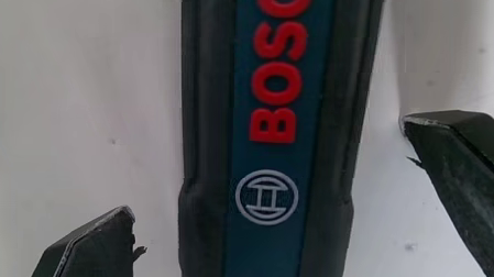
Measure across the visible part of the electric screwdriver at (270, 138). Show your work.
Actual size ~ 3.2 cm
Edges: (182, 138), (359, 139)
Size in the image = sqrt((359 - 182)**2 + (139 - 138)**2) = 177 px
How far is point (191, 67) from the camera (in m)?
0.074
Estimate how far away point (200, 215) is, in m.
0.085
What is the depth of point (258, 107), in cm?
7.1
